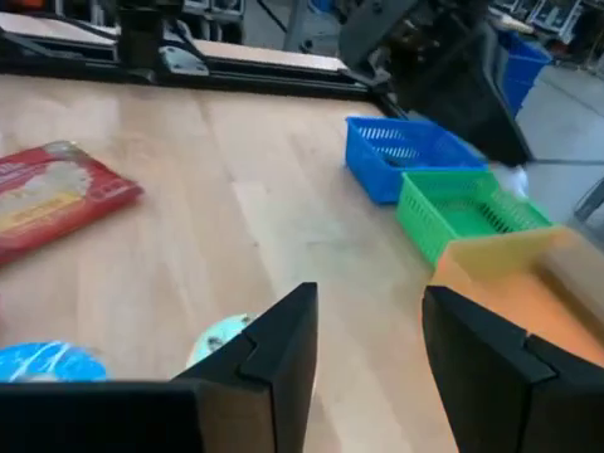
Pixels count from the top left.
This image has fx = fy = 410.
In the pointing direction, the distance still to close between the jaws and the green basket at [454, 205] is 38.1 centimeters.
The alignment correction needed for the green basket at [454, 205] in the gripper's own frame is 14.2 centimeters right and 9.4 centimeters down.
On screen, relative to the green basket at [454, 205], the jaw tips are lower.
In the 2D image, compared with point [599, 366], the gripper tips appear higher.
